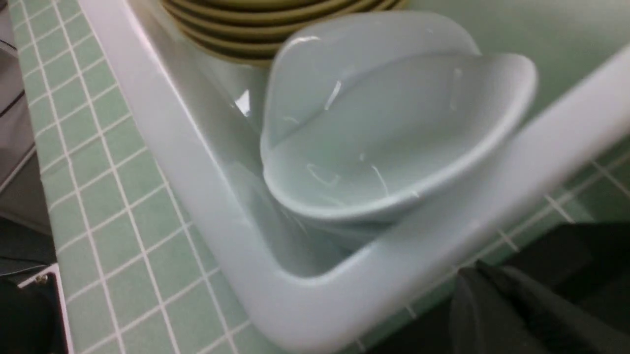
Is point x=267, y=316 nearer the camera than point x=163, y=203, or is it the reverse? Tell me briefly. Point x=267, y=316 is nearer the lens.
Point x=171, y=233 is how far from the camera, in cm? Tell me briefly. Maybe 35.5 cm.
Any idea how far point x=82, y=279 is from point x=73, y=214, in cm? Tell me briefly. 6.2 cm or so.
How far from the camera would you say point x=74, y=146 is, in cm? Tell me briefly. That's 41.8 cm.
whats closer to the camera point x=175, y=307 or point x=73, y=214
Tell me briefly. Point x=175, y=307 is in front.
